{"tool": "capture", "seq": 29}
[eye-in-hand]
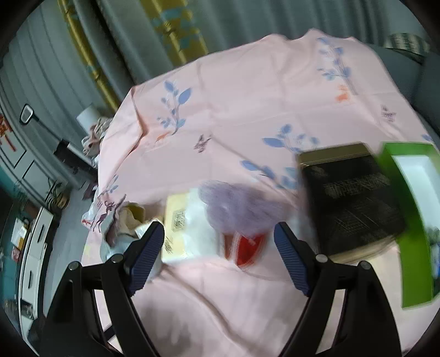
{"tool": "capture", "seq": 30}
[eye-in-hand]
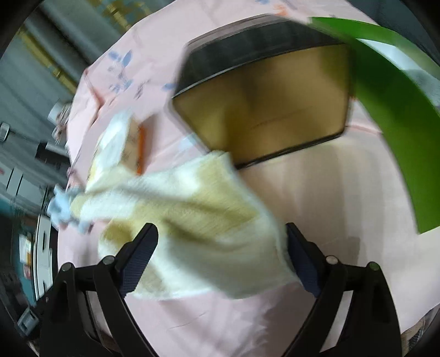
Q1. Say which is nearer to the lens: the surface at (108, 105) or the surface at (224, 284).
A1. the surface at (224, 284)

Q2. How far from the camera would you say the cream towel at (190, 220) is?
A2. approx. 5.0in

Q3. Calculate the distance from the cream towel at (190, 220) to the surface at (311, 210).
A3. approx. 3.6in

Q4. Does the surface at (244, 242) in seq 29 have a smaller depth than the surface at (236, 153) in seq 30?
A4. no

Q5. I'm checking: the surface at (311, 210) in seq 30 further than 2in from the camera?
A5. yes

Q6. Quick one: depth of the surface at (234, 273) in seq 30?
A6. approx. 4.1in

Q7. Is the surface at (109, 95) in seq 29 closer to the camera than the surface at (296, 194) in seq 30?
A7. no

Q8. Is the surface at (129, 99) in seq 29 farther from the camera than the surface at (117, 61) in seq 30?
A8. yes

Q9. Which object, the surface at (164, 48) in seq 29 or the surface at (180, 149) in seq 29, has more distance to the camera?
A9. the surface at (164, 48) in seq 29

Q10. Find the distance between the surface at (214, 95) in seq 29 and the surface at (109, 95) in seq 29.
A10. approx. 33.4in

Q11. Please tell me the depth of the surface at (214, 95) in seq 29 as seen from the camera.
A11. approx. 18.9in

